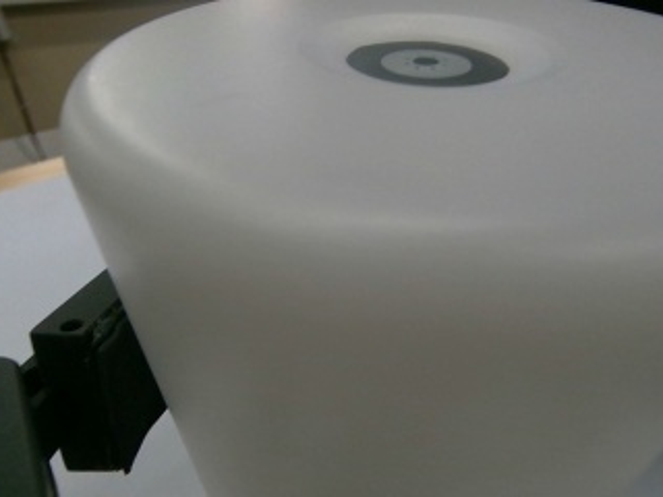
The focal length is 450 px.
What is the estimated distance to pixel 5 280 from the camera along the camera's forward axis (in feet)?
0.848

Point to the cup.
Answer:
(402, 311)

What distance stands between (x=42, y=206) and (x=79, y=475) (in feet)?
0.752

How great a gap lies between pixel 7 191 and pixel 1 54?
124.6 centimetres

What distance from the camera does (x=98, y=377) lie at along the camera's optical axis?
7.3cm

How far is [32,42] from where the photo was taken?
1295 mm

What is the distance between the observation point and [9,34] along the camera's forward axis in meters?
1.260

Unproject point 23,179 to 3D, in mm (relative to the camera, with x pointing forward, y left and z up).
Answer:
(404, 273, 62)

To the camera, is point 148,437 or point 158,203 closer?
point 158,203

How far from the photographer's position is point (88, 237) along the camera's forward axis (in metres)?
0.294

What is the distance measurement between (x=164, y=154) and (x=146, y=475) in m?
0.156

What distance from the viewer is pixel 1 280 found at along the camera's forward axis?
25.9cm

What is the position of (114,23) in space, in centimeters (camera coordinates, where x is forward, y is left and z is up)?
(139.0, 66.4, 69.1)

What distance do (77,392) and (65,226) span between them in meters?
0.272

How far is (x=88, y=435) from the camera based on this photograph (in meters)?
0.077

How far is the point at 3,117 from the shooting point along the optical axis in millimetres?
1350

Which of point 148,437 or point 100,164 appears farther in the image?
point 148,437
